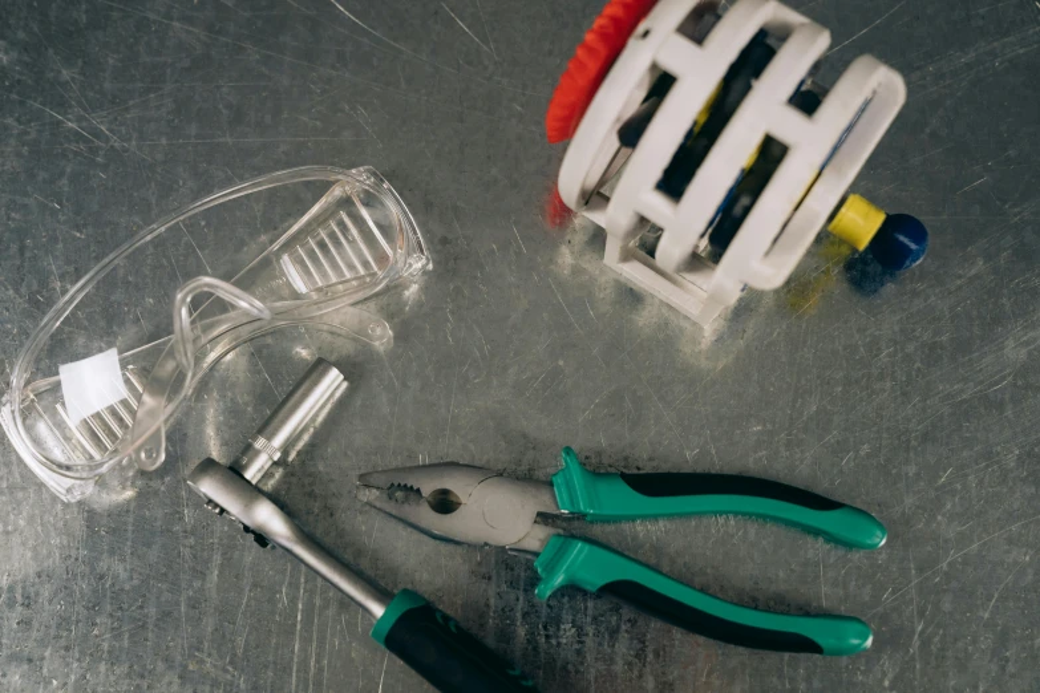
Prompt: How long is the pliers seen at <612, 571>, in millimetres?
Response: Based on the photo, the length of the pliers seen at <612, 571> is estimated at 182 millimeters.

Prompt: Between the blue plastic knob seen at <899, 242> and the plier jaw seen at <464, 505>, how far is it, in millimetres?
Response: The actual distance between the plier jaw seen at <464, 505> and the blue plastic knob seen at <899, 242> is close to 180 millimeters.

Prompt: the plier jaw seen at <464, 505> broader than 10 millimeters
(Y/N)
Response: Y.

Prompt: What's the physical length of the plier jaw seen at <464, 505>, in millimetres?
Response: The estimate for the length of the plier jaw seen at <464, 505> is 69 millimeters.

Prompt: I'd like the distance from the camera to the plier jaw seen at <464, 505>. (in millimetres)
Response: The plier jaw seen at <464, 505> lies at roughly 442 millimeters from the camera.

